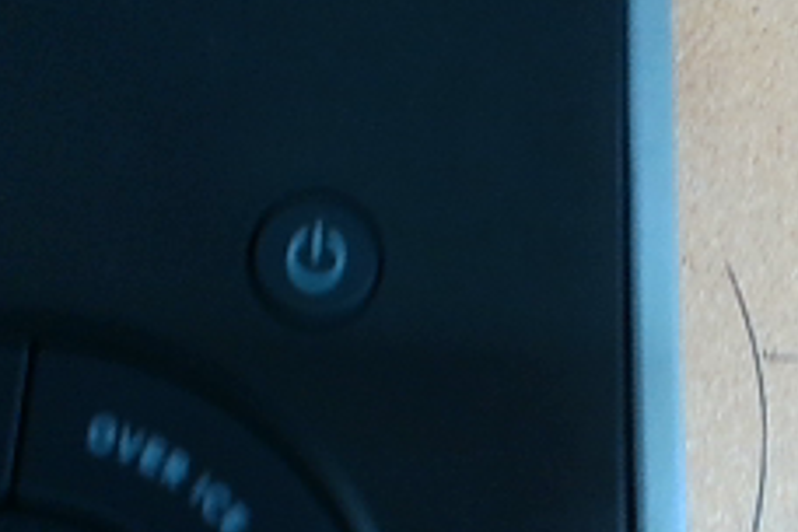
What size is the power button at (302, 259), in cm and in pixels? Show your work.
Actual size ≈ 1.2 cm
Edges: (253, 259), (379, 259)
Size in the image = 379 − 253 = 126 px
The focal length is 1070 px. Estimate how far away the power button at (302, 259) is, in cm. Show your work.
Distance = focal length × actual size / size in the image = 1070 × 1.2 / 126 = 10.2 cm
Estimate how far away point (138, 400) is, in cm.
9.3
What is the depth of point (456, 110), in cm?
10.7
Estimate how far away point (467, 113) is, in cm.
10.7
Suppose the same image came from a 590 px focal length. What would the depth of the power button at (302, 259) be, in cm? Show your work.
Distance = focal length × actual size / size in the image = 590 × 1.2 / 126 = 5.6 cm
